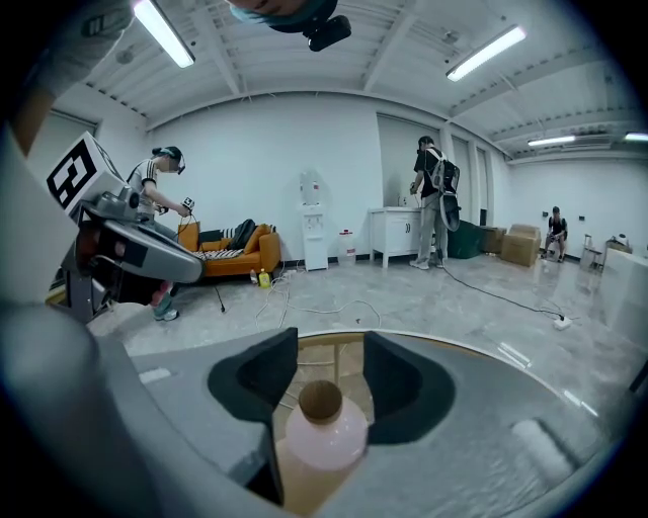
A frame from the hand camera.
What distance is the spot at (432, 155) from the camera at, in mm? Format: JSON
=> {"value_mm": 1478}
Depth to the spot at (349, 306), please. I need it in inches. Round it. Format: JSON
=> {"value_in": 47}
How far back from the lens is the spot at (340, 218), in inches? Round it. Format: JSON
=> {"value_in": 89}
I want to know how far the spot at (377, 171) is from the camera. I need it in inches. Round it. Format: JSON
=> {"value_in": 86}
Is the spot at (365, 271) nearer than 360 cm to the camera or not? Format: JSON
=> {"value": true}
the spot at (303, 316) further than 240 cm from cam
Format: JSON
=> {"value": false}
